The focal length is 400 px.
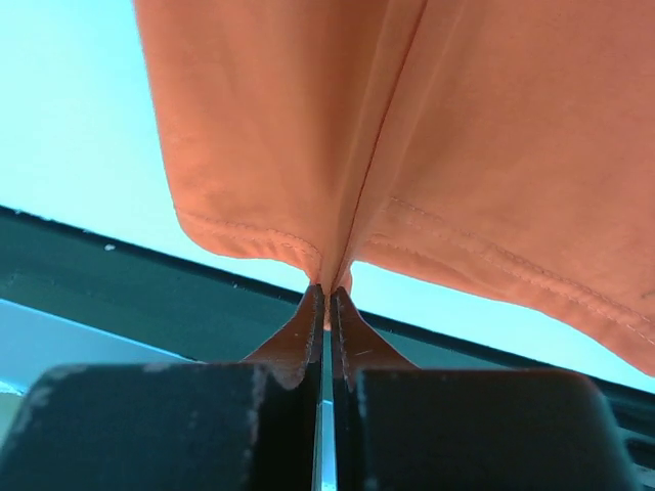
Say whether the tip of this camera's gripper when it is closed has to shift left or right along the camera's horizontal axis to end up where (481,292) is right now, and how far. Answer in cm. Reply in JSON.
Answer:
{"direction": "right", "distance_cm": 6.1}

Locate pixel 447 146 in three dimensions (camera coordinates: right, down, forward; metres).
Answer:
(0.035, -0.031, 0.121)

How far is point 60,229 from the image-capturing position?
0.216 meters

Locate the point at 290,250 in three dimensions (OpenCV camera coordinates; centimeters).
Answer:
(-1.8, 0.1, 17.0)

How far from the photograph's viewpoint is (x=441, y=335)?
203 millimetres

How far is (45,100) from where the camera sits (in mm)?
148

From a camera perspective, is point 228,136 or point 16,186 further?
point 16,186

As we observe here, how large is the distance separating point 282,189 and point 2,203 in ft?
0.553

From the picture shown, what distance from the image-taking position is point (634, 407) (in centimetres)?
20.5

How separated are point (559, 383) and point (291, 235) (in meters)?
0.138

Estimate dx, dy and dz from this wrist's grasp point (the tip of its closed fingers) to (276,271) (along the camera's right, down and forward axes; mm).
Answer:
(-26, -6, 47)

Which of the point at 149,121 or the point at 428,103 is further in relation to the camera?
the point at 149,121

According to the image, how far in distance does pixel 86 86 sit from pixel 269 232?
0.083 meters

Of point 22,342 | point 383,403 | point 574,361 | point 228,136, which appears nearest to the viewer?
point 383,403

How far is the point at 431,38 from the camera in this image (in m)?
0.099

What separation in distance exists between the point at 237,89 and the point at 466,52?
0.222ft

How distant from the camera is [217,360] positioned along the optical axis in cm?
29.3

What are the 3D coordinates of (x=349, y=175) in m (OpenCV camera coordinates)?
(0.006, -0.025, 0.137)

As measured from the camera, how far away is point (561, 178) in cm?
11.8

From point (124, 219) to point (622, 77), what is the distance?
0.200 metres

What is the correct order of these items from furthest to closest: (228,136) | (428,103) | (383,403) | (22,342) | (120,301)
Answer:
(22,342)
(120,301)
(228,136)
(428,103)
(383,403)

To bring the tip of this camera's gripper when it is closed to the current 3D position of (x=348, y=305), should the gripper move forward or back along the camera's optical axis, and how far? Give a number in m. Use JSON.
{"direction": "back", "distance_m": 0.028}

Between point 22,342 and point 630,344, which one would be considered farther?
point 22,342

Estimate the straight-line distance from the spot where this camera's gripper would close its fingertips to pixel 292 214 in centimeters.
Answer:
3.5

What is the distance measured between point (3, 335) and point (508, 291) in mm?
464

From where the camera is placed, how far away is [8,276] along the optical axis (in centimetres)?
27.4

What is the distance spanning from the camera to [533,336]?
0.183m
